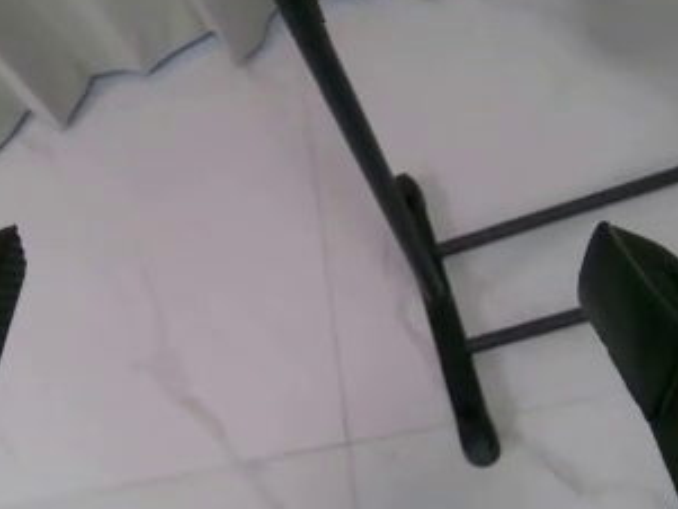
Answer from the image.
How much distance separates the camera from the surface at (541, 244) (cm)? Digits only.
Answer: 97.2
Check whether the distance from the camera to the surface at (566, 156) is below 40cm.
Answer: No.
Depth reading at the surface at (64, 199) (cm)? Digits only.
Answer: 128.6
